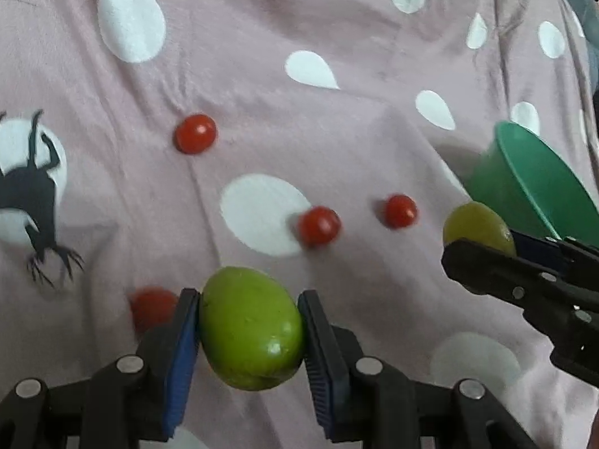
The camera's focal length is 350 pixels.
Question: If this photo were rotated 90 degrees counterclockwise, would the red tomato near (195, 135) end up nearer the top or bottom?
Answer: bottom

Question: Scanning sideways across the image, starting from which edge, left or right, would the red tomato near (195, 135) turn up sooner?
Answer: left

